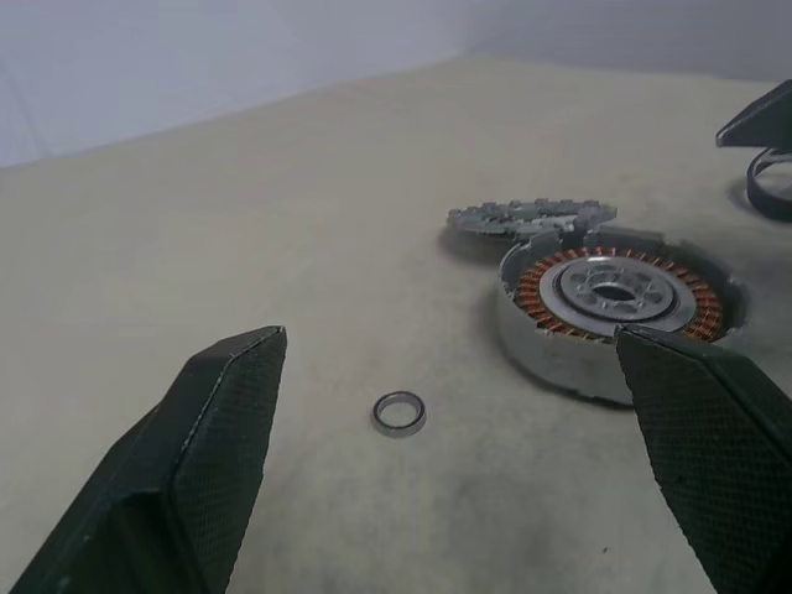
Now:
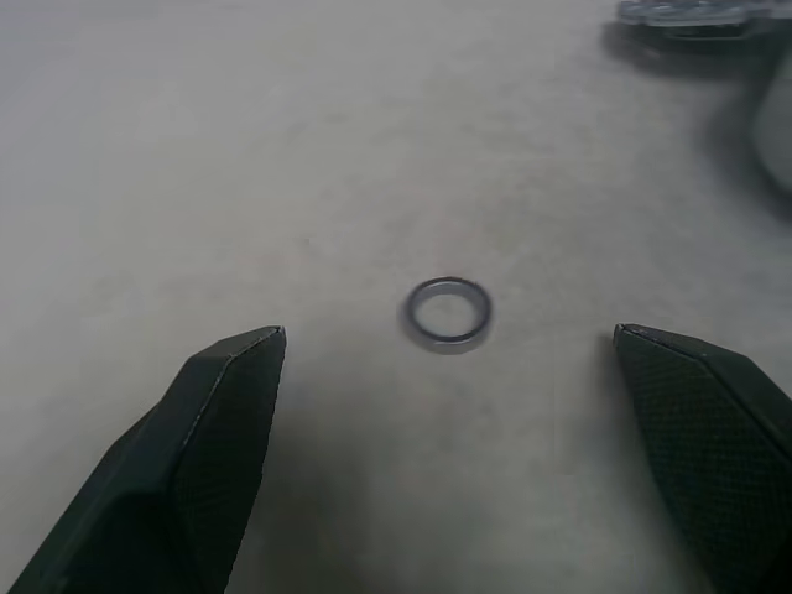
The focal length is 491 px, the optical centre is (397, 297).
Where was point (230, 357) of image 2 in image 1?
on the gripper
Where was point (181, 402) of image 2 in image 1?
on the gripper
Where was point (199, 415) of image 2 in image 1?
on the gripper
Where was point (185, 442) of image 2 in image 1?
on the gripper
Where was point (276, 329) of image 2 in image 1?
on the gripper
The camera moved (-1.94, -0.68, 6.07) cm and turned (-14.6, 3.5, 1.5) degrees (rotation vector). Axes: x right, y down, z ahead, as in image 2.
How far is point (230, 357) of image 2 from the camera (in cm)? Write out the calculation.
Same point in image 1: it moves with the camera, so can't triangulate
Depth by eye: about 7.7 cm
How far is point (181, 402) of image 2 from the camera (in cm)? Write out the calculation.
Same point in image 1: it moves with the camera, so can't triangulate
Depth by eye: about 6.7 cm
